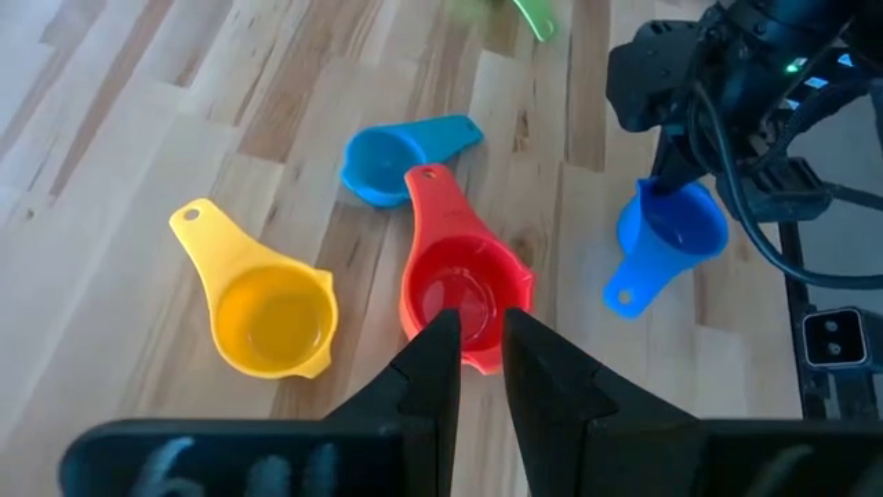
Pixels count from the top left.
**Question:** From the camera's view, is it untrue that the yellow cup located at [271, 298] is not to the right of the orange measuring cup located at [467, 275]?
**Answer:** No.

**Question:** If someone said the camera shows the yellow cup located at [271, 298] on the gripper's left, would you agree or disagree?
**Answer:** Agree.

